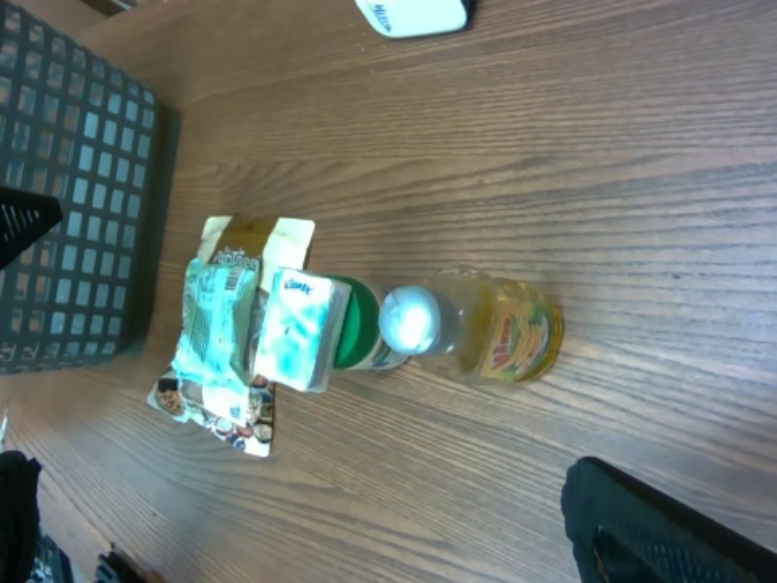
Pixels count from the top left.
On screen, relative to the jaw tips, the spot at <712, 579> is lower.
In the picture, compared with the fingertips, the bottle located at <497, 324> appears higher.
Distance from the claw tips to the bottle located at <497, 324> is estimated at 19.3 cm.
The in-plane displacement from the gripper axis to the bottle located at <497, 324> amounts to 9.1 cm right and 5.4 cm down.
